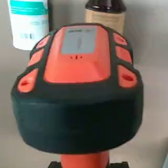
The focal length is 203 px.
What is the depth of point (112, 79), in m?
0.083
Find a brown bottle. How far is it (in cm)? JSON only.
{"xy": [105, 10], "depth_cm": 20.5}
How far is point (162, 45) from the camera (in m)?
0.246
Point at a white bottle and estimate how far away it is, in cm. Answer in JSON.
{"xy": [28, 12], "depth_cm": 22.2}
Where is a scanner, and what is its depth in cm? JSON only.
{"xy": [78, 88], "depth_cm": 7.8}
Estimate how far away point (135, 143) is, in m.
0.331
